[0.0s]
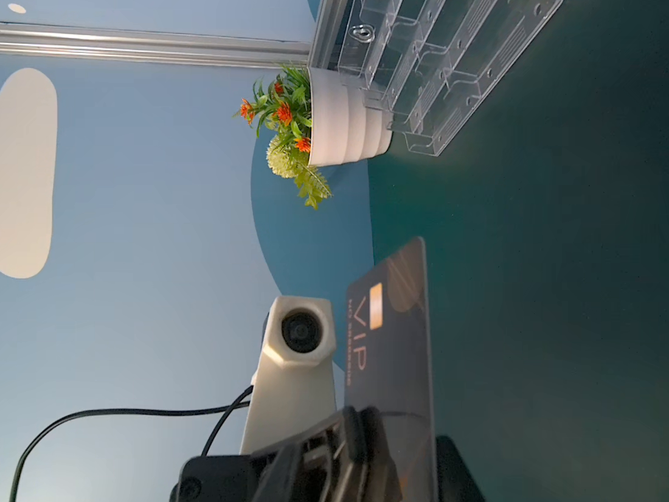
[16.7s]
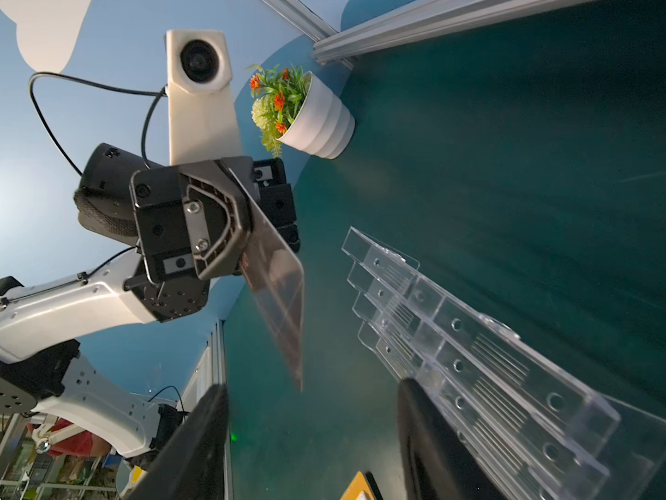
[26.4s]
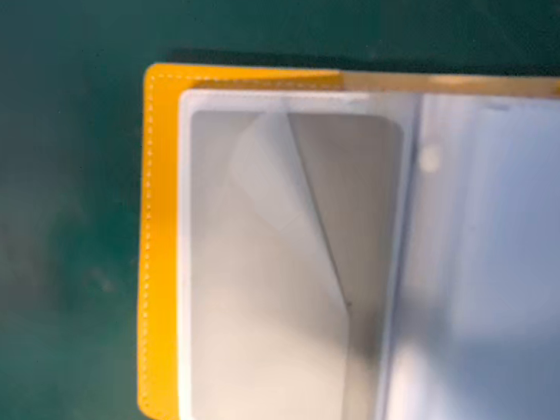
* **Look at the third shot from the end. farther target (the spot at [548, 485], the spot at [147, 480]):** the spot at [147, 480]
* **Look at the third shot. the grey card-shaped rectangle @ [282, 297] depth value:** 13.9 cm
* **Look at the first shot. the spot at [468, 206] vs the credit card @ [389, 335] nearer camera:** the credit card @ [389, 335]
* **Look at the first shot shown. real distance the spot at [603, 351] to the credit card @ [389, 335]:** 19.9 cm
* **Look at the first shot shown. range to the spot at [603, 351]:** 23.0 cm
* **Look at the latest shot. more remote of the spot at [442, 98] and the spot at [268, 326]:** the spot at [268, 326]
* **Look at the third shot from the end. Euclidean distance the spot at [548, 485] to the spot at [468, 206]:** 21.1 cm
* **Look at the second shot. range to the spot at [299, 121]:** 51.3 cm
